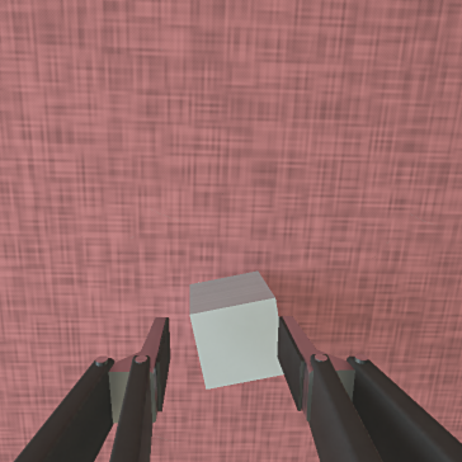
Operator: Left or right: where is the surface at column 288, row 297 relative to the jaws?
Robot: right
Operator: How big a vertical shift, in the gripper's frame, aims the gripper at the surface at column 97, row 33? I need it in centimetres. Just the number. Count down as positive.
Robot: -16.5
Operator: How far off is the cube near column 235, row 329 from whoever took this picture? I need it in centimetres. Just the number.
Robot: 19.9
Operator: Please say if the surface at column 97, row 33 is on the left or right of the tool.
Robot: left
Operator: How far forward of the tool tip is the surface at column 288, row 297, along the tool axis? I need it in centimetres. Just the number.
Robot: 8.2
